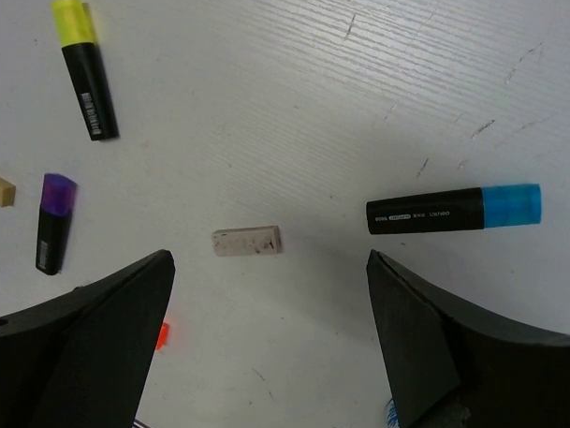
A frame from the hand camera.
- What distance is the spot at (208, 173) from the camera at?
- Around 0.292 m.
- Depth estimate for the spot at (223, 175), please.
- 0.289 m or so.
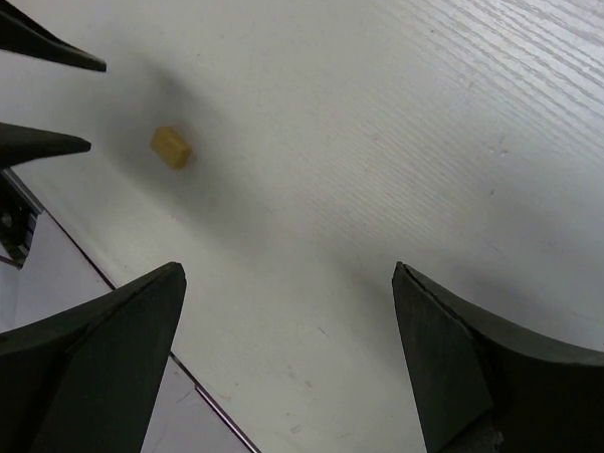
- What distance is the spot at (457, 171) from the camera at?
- Around 0.230 m.
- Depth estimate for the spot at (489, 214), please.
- 0.225 m or so.
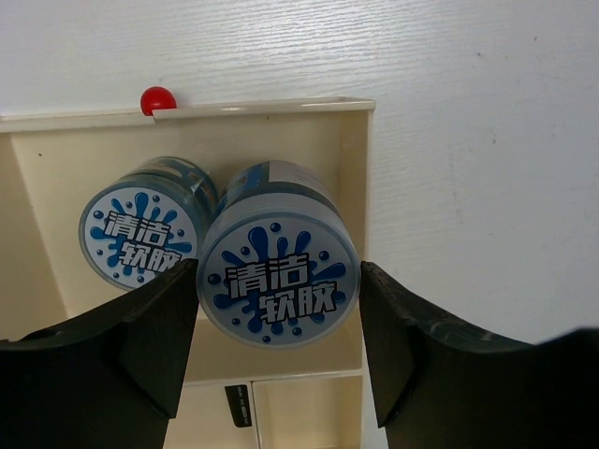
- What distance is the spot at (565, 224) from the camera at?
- Around 0.287 m.
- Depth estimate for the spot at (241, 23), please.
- 0.222 m or so.
